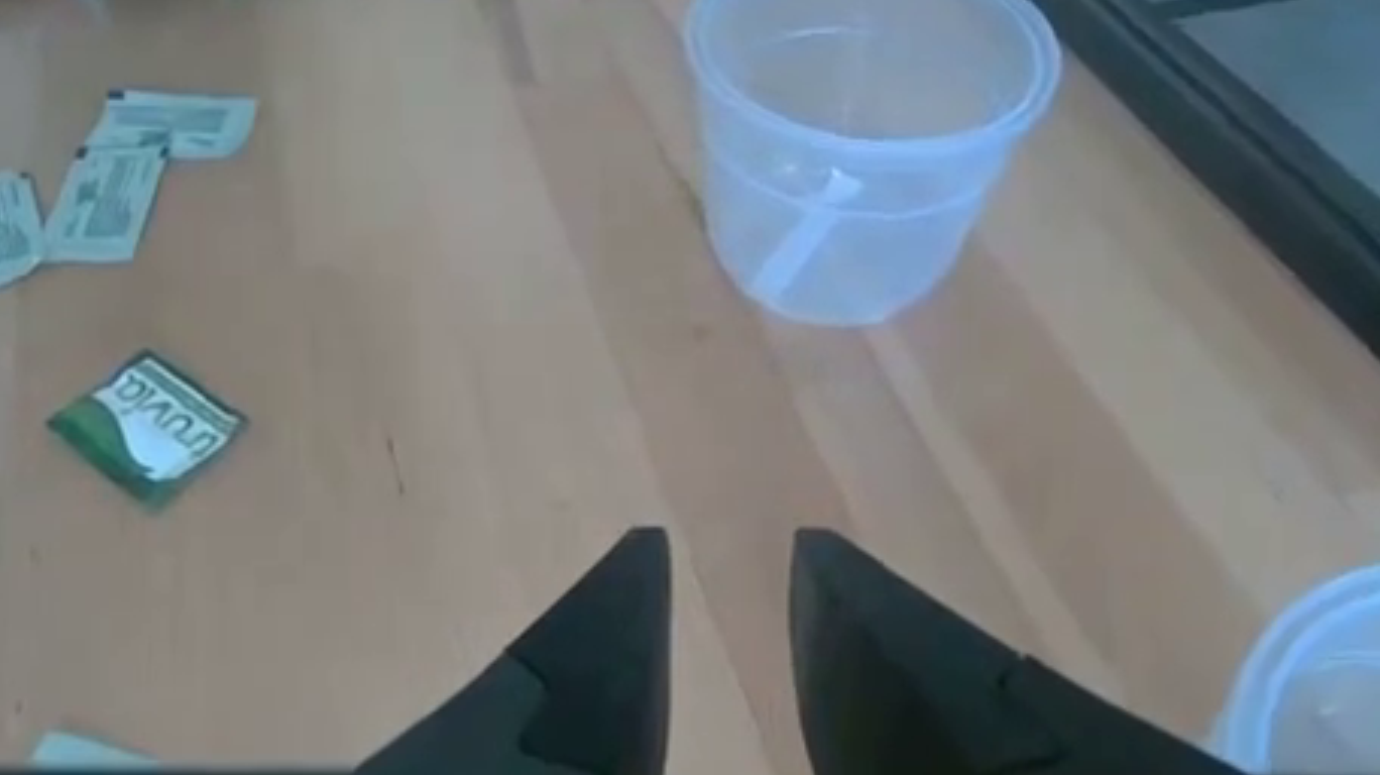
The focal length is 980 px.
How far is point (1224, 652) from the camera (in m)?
0.258
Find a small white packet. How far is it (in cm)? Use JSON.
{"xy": [107, 195], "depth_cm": 36.6}
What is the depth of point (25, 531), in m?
0.278
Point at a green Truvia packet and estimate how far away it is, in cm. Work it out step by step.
Pixel: (146, 428)
Endpoints: (104, 471), (186, 378)
Size in pixels = √((186 - 104)² + (471 - 378)²) = 124 px
True size ≈ 3.7 cm
Distance from the camera = focal length · true size / size in pixels = 980 · 3.7 / 124 = 29.2 cm
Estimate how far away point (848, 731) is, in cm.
8.9
